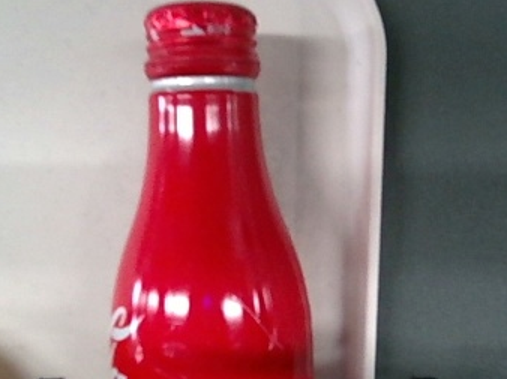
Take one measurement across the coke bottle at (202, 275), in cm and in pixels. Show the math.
Actual size: about 4.5 cm
Edges: (119, 275), (302, 275)
Apparent size = 302 - 119 = 183 px
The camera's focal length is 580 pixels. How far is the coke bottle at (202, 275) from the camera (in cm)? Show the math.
Distance = focal length * actual size / apparent size = 580 * 4.5 / 183 = 14.3 cm
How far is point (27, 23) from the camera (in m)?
0.173
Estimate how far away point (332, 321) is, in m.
0.178
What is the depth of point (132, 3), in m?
0.172
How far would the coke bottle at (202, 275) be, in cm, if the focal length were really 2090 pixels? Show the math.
Distance = focal length * actual size / apparent size = 2090 * 4.5 / 183 = 51.4 cm
